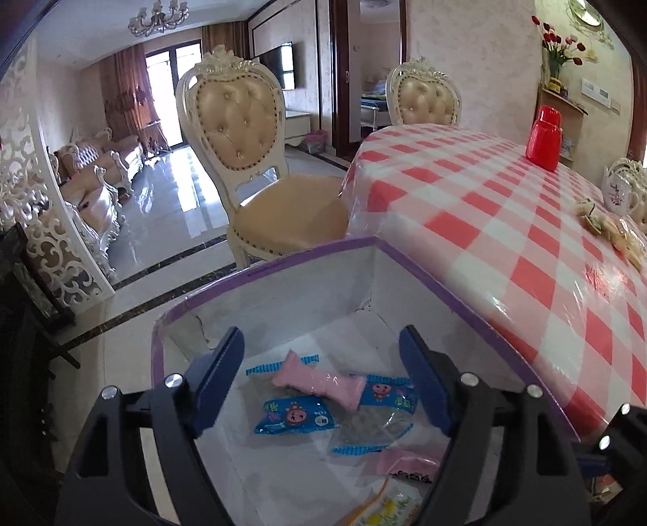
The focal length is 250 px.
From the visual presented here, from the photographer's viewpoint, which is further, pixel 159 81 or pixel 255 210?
pixel 159 81

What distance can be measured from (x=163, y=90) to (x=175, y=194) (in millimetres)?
2861

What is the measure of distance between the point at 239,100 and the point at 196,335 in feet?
2.918

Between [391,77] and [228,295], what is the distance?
1372 millimetres

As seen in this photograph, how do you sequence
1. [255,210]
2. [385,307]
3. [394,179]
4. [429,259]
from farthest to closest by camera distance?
[255,210], [394,179], [385,307], [429,259]

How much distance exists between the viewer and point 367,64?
7.425 feet

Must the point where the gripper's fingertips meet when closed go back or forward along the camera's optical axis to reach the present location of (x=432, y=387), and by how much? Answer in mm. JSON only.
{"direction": "back", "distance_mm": 56}

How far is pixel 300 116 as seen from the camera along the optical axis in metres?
2.636

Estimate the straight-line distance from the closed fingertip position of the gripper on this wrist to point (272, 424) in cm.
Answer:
13.6

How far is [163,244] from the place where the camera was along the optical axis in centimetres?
158.5

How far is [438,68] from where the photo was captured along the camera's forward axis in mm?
1188

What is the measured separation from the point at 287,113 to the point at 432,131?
283.3 centimetres

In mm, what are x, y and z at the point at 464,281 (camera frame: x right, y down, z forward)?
(126, 13, 196)

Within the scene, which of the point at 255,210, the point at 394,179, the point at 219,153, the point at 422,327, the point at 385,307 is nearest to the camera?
the point at 422,327

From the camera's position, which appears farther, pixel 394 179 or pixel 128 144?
pixel 128 144

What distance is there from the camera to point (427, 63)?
1.015m

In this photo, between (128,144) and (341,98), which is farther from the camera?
(128,144)

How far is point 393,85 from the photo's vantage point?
1.033m

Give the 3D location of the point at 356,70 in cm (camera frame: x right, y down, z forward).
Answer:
(36.9, -212.7, 207.5)

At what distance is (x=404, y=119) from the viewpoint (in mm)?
1134

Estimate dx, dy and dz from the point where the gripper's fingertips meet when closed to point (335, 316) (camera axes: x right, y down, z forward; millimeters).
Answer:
(17, 29, 184)

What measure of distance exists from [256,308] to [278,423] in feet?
0.393

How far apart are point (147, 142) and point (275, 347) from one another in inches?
188.19

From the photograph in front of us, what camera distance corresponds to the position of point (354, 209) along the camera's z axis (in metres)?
0.389

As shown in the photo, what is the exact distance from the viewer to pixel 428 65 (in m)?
1.022

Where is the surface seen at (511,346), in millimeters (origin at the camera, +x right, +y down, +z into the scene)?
(150, 63, 149)

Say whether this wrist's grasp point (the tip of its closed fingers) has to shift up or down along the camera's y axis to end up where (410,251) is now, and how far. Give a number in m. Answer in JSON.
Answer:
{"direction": "up", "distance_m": 0.050}
